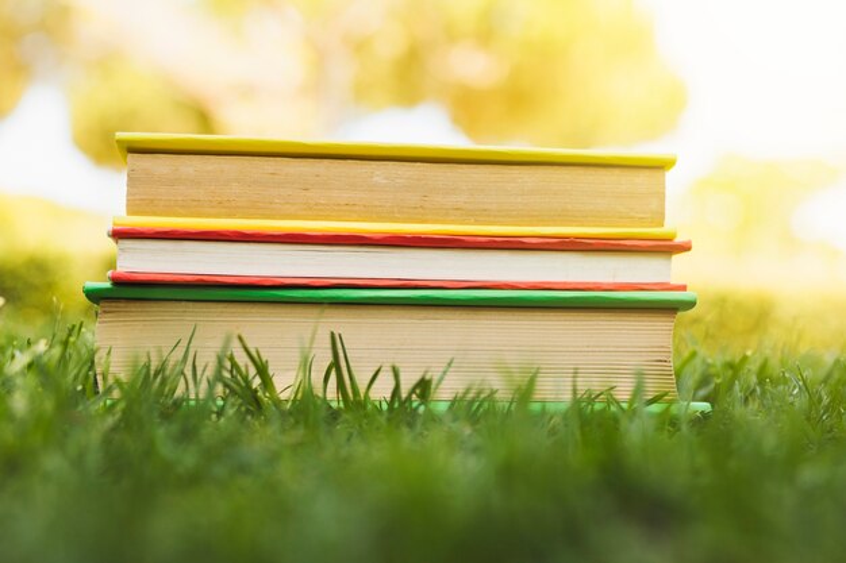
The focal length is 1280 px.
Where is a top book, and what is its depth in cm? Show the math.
Position in the image: (388, 182)
Edge pixels: (129, 174), (664, 191)
Span in the image = sqrt((664 - 129)^2 + (191 - 174)^2) = 535 px
Actual span: about 19.0 cm
Depth = focal length * actual span / span in the image = 1280 * 19.0 / 535 = 45.5 cm
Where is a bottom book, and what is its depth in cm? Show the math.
Position in the image: (410, 332)
Edge pixels: (102, 322), (669, 349)
Span in the image = sqrt((669 - 102)^2 + (349 - 322)^2) = 568 px
Actual span: about 20.1 cm
Depth = focal length * actual span / span in the image = 1280 * 20.1 / 568 = 45.3 cm
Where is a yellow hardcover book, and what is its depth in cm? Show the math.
Position in the image: (392, 228)
Edge pixels: (112, 220), (672, 232)
Span in the image = sqrt((672 - 112)^2 + (232 - 220)^2) = 560 px
Actual span: about 19.3 cm
Depth = focal length * actual span / span in the image = 1280 * 19.3 / 560 = 44.1 cm
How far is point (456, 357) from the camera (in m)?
0.452
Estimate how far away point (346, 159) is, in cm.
45.0
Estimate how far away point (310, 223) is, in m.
0.444
